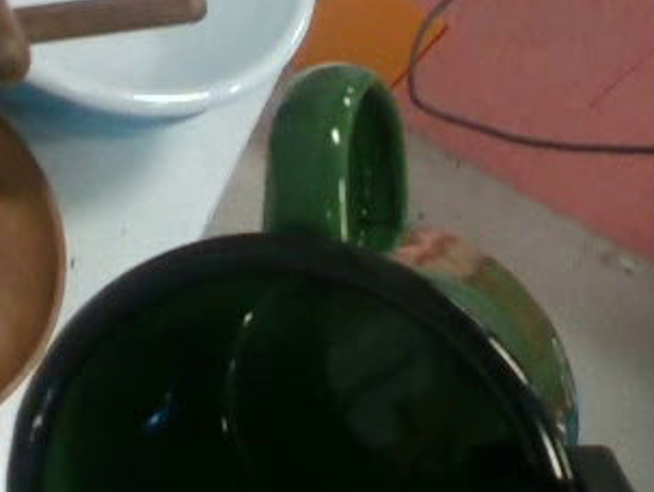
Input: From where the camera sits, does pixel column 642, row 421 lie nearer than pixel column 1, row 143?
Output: No.
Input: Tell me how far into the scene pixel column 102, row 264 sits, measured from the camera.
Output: 46.8 centimetres.
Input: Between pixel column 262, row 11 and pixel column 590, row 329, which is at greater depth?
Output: Pixel column 590, row 329.
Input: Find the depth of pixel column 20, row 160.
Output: 45.7 centimetres.
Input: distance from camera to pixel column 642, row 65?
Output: 110.1 centimetres.
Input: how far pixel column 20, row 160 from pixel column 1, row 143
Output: 0.9 centimetres.
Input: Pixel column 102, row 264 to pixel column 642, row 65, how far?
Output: 73.8 centimetres.
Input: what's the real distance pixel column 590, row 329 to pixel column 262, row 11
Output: 88.6 centimetres.
